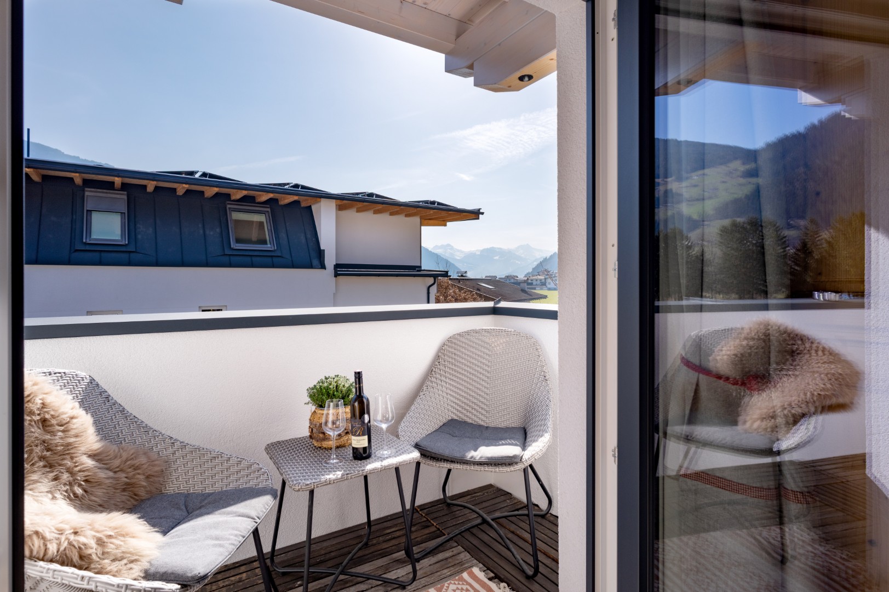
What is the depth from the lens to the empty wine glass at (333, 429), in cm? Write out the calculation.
Edges: (333, 399), (333, 465)
Actual size across the line of sight: about 23.8 cm
Size in the image = 465 - 399 = 66 px
Focal length: about 440 px
Distance = focal length * actual size / size in the image = 440 * 23.8 / 66 = 158.7 cm
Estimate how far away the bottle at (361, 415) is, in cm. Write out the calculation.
Edges: (358, 370), (362, 459)
Actual size across the line of sight: about 32.9 cm
Size in the image = sqrt((362 - 358)^2 + (459 - 370)^2) = 89 px
Distance = focal length * actual size / size in the image = 440 * 32.9 / 89 = 162.7 cm
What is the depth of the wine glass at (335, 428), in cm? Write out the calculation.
Edges: (333, 398), (333, 465)
Actual size across the line of sight: about 23.9 cm
Size in the image = 465 - 398 = 67 px
Distance = focal length * actual size / size in the image = 440 * 23.9 / 67 = 157.0 cm
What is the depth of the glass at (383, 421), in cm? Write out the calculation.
Edges: (384, 394), (381, 457)
Actual size across the line of sight: about 23.6 cm
Size in the image = sqrt((384 - 381)^2 + (457 - 394)^2) = 63 px
Distance = focal length * actual size / size in the image = 440 * 23.6 / 63 = 164.8 cm
